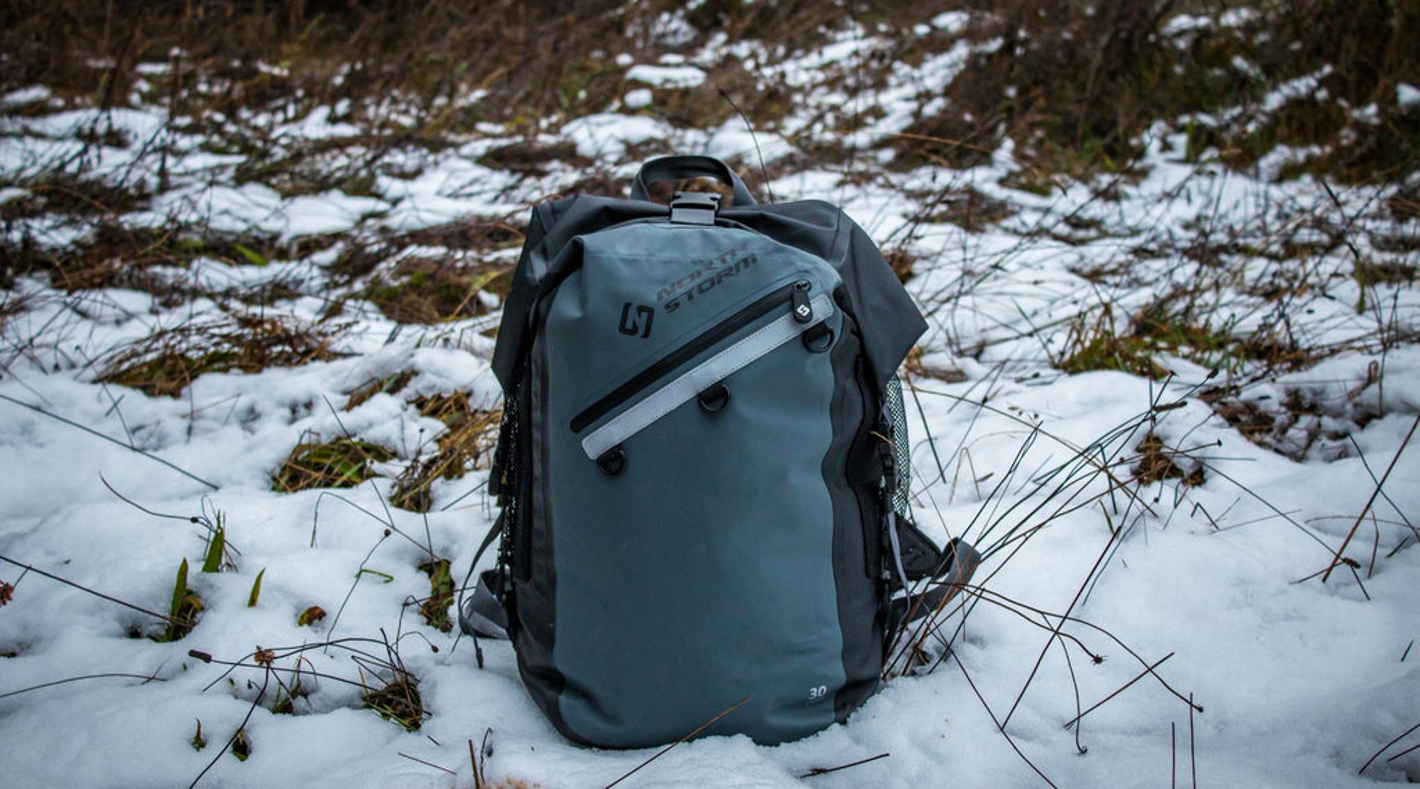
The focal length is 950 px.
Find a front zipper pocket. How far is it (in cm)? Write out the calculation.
Position in the image: (702, 373)
Opposite edges: (583, 441), (827, 294)
Size in pixels = √((827 - 583)² + (441 - 294)²) = 285 px
Actual size ≈ 25.1 cm
Depth = focal length · actual size / size in pixels = 950 · 25.1 / 285 = 83.7 cm
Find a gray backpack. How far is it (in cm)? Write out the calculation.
Position in the image: (703, 467)
Opposite edges: (699, 157), (703, 731)
Size in pixels = √((703 - 699)² + (731 - 157)²) = 574 px
Actual size ≈ 51.6 cm
Depth = focal length · actual size / size in pixels = 950 · 51.6 / 574 = 85.4 cm
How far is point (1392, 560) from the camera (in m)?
1.01
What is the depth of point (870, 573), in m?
0.91
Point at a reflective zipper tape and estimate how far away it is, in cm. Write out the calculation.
Position in the image: (699, 379)
Opposite edges: (583, 449), (832, 300)
Size in pixels = √((832 - 583)² + (449 - 300)²) = 290 px
Actual size ≈ 25.6 cm
Depth = focal length · actual size / size in pixels = 950 · 25.6 / 290 = 83.9 cm
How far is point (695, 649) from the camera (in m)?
0.82
